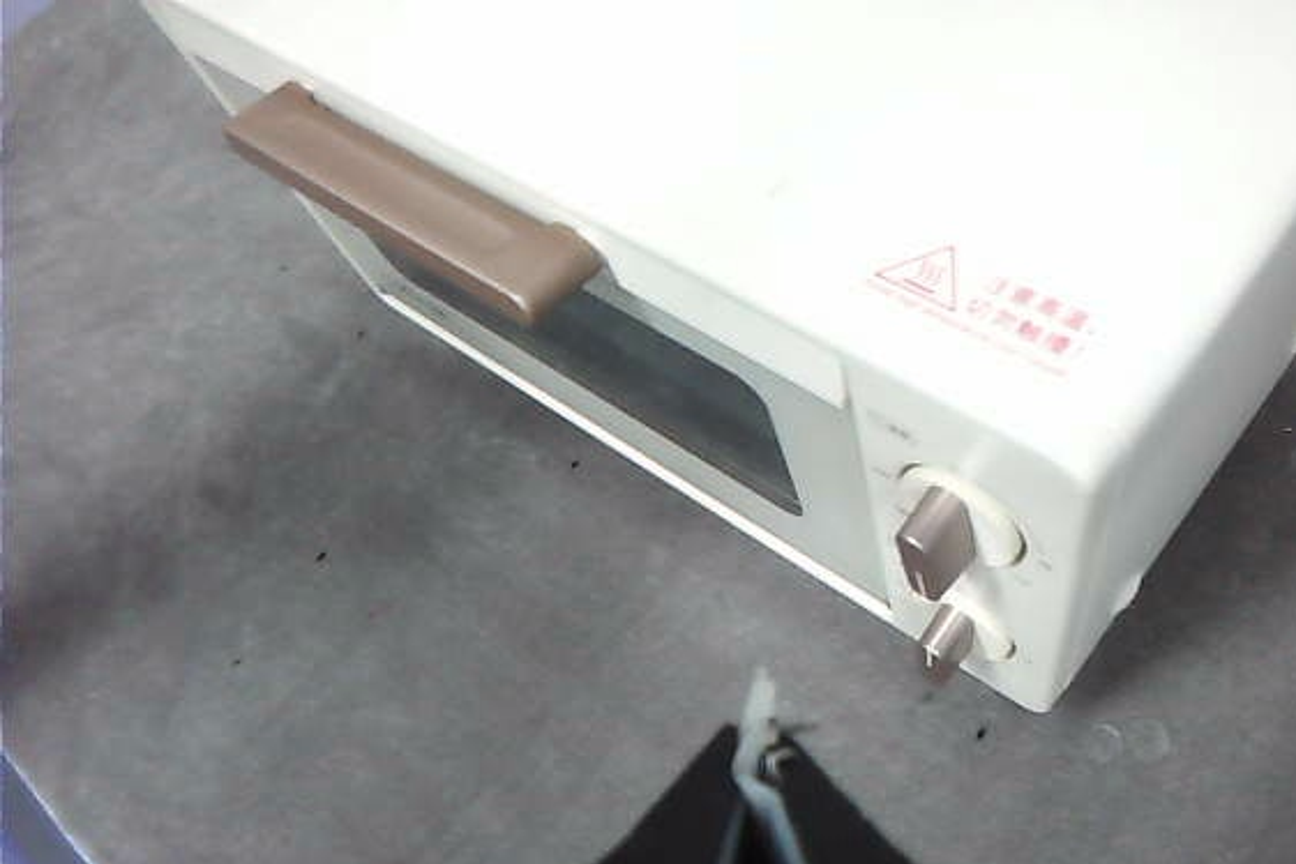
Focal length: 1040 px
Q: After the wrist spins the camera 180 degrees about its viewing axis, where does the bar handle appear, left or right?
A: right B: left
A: A
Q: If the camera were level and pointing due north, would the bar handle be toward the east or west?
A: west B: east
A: A
